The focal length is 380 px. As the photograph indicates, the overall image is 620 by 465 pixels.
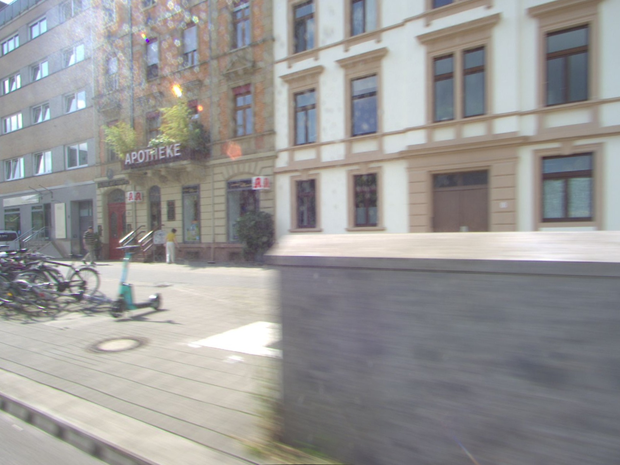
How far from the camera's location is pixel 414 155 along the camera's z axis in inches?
511

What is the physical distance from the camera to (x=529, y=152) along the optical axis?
11536 mm

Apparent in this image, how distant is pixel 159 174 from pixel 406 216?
12560 millimetres

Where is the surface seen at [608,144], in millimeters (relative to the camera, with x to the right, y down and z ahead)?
(8174, -2317, 10595)

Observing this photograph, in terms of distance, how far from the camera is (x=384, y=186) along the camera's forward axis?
1381cm

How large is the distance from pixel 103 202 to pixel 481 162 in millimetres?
20218

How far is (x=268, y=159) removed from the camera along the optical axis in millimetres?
16204

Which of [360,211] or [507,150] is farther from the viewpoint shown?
[360,211]

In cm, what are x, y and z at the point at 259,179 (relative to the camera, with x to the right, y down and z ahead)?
(-211, -210, 1568)

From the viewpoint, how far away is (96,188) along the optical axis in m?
22.8

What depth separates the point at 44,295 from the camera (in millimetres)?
6805

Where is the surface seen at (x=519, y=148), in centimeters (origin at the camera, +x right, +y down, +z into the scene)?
(632, -244, 1164)

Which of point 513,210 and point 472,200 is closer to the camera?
point 513,210

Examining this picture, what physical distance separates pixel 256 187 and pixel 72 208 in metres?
15.7

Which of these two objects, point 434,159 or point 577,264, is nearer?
point 577,264

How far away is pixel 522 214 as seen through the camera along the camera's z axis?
1166cm

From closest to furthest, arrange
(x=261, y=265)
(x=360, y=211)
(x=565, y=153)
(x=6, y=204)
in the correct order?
(x=565, y=153) → (x=360, y=211) → (x=261, y=265) → (x=6, y=204)

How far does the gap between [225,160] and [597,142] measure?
13.5 meters

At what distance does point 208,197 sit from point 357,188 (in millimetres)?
7599

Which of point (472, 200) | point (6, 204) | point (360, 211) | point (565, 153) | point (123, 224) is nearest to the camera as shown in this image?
point (565, 153)

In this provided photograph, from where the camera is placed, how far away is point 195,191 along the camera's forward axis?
61.2 ft

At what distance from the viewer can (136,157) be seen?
18.9m

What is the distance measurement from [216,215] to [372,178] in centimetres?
737
